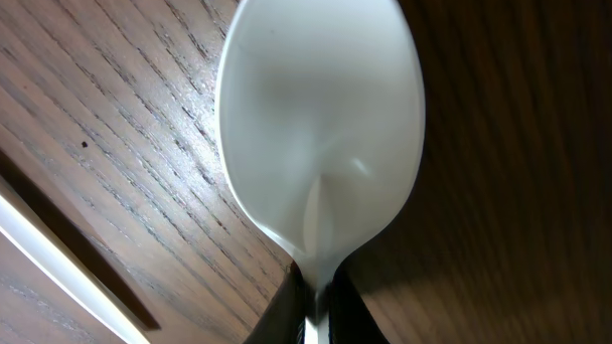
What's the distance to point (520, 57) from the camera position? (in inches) 2.3
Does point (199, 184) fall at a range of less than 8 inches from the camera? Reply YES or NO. YES.
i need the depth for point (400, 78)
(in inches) 2.4
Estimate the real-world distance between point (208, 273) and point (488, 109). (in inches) 3.4
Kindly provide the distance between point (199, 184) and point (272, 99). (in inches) 1.3
